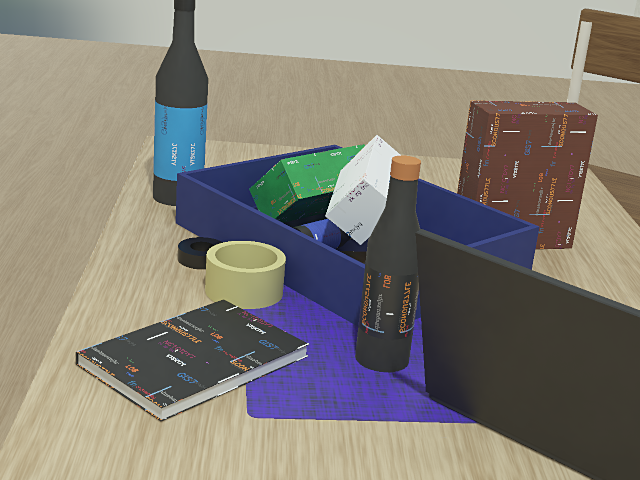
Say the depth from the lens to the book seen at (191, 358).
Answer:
105 cm
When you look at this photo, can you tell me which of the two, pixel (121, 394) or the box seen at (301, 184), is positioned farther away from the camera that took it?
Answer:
the box seen at (301, 184)
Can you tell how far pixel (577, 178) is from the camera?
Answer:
144 cm
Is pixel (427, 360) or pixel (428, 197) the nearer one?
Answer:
pixel (427, 360)
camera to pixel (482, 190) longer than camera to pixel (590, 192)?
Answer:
no
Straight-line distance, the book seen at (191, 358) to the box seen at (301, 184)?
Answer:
41 cm
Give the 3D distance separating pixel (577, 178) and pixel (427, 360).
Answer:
53 cm
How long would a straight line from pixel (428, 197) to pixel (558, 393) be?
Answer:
59 cm
